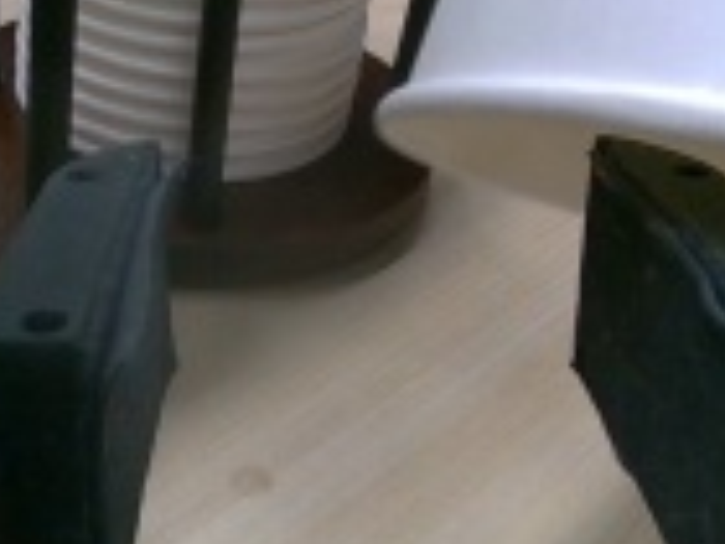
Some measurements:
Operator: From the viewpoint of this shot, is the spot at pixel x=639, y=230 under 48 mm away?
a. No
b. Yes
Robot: a
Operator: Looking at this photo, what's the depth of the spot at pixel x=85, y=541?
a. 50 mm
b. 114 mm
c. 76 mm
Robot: c
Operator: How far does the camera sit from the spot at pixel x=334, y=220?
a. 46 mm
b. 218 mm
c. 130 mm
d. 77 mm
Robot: b
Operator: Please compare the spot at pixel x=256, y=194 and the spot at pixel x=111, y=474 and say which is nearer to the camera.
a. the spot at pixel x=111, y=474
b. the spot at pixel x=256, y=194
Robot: a
